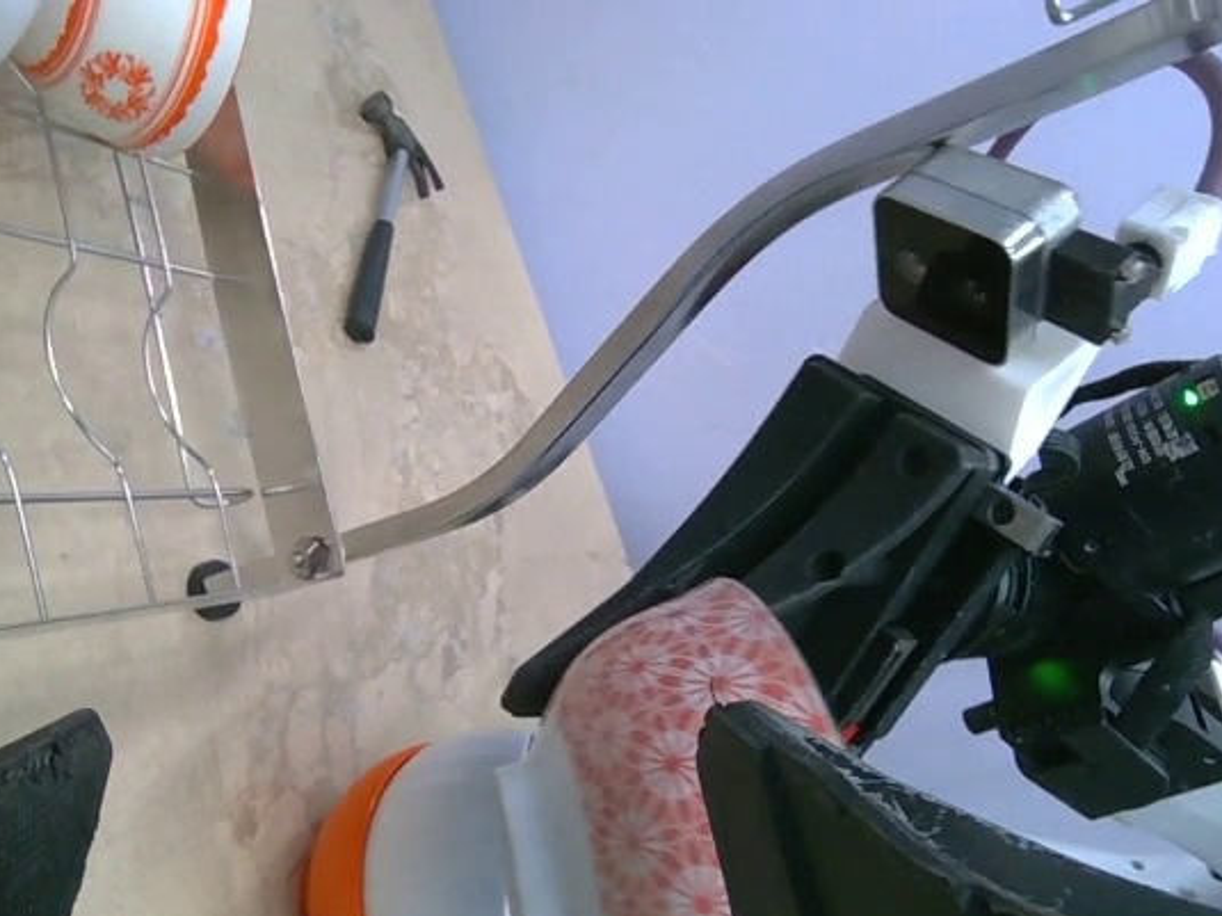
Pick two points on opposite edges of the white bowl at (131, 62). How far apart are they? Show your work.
True size ≈ 5.6 cm
Edges: (28, 77), (231, 77)
Apparent size = 231 − 28 = 203 px
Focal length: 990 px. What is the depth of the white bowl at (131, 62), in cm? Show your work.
Depth = focal length × true size ÷ apparent size = 990 × 5.6 ÷ 203 = 27.3 cm
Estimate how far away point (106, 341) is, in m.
0.37
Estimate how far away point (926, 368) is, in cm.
25.6
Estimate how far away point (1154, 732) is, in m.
0.31
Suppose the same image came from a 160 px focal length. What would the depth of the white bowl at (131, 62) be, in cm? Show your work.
Depth = focal length × true size ÷ apparent size = 160 × 5.6 ÷ 203 = 4.4 cm
